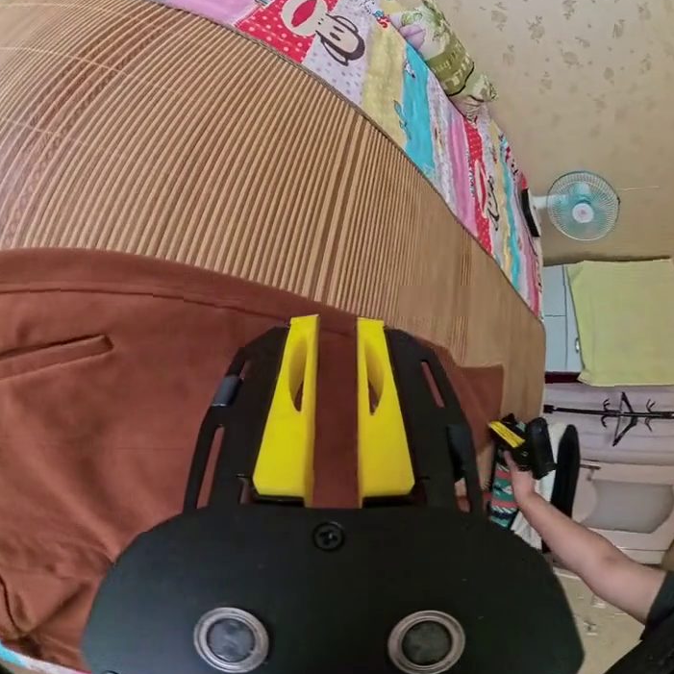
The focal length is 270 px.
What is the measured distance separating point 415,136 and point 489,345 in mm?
533

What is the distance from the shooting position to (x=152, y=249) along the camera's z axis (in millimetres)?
193

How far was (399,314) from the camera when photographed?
400 millimetres

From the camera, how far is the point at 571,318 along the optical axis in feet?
5.538

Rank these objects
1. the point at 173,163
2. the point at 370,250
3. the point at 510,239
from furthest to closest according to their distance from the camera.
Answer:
the point at 510,239
the point at 370,250
the point at 173,163

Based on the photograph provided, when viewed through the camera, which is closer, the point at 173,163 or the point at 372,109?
the point at 173,163

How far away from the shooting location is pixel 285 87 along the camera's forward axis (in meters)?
0.256

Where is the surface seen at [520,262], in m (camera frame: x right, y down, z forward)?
(0.724, -0.289, 0.897)

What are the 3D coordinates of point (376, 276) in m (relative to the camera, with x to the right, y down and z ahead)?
(0.055, -0.083, 0.366)

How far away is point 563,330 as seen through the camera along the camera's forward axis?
1.726 m

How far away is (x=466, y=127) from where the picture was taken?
678 millimetres

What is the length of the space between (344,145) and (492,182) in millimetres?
744

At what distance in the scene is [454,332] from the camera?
51.6cm

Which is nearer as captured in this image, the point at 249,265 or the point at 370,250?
the point at 249,265

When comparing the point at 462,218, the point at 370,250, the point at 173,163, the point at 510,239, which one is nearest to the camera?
the point at 173,163

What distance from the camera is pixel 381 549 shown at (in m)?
0.045

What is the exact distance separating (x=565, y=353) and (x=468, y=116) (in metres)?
1.900

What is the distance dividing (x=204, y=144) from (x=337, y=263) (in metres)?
0.202

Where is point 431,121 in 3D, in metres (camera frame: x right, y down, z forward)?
(0.232, -0.527, 0.514)

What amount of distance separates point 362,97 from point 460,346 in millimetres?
510

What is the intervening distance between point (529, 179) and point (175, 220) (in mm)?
1722

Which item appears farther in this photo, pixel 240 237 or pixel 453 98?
pixel 453 98

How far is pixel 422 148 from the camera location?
18.40 inches
